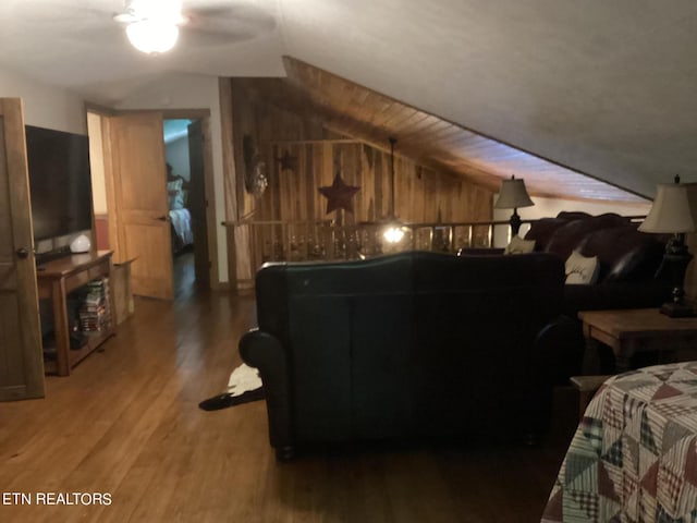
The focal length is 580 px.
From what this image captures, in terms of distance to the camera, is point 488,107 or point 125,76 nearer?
point 488,107

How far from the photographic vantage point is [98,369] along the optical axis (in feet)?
13.1

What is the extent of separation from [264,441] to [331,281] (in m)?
0.99

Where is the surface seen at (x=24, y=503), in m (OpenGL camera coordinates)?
(-1.33, -1.00, -2.37)

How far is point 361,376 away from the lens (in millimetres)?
2521

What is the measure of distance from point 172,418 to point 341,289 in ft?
4.59

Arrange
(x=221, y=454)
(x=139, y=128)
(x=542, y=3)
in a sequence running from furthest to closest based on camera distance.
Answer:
(x=139, y=128) > (x=221, y=454) > (x=542, y=3)

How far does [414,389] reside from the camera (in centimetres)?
255

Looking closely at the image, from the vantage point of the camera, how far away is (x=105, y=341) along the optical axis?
4.67 m

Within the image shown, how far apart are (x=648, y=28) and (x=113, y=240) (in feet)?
18.8

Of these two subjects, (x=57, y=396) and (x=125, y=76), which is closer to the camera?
(x=57, y=396)

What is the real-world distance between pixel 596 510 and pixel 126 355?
3568 mm

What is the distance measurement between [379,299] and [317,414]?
1.95 ft

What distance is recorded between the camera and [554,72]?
2.80 metres

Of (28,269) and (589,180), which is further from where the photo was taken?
(589,180)

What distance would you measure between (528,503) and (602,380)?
26.7 inches

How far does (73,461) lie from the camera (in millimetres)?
2711

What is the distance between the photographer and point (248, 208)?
24.7 feet

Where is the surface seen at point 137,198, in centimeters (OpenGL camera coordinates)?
(-227, 67, -620)

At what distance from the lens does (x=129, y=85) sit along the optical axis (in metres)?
5.91

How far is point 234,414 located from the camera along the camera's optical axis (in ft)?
10.5

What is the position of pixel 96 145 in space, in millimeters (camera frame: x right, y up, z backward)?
(-3037, 1397, -6934)

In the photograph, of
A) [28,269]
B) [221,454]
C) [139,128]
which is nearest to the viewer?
[221,454]
